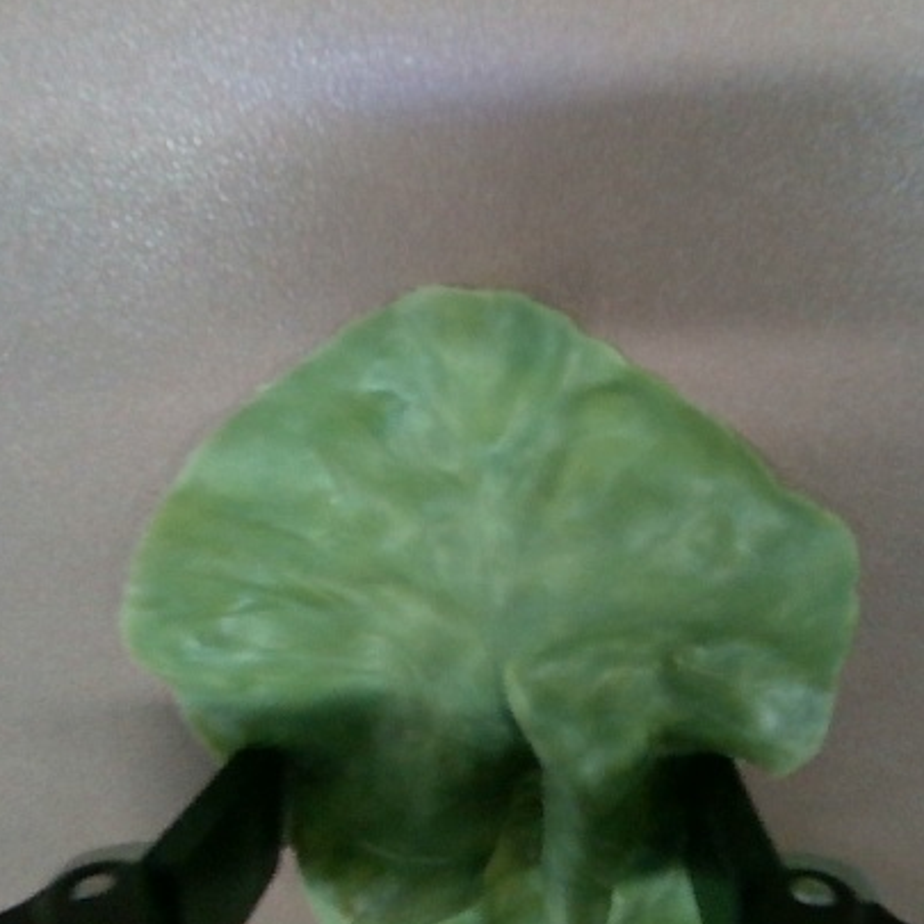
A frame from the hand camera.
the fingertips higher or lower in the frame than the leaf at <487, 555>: Lower.
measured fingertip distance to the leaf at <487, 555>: 64 mm.
